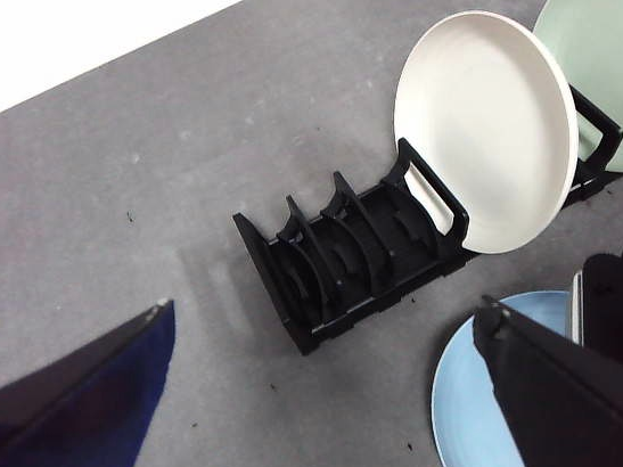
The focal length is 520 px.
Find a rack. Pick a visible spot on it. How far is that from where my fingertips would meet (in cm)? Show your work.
Where the fingertips would meet: at (325, 314), depth: about 13.3 cm
Rack: at (326, 267), depth: about 42.5 cm
Forward = object depth - fingertip depth = 42.5 - 13.3 = 29.2 cm
Right of the fingertips: about 0.0 cm
Down from the fingertips: about 2.0 cm
Straight-line distance = sqrt(forward^2 + right^2 + down^2) = sqrt(29.2^2 + 0.0^2 + 2.0^2) = 29.3 cm
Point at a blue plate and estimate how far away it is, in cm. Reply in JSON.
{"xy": [475, 445], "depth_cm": 40.0}
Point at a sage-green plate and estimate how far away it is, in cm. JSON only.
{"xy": [609, 24], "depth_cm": 48.1}
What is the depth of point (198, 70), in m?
0.701
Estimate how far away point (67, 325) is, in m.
0.525
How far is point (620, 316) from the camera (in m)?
0.256
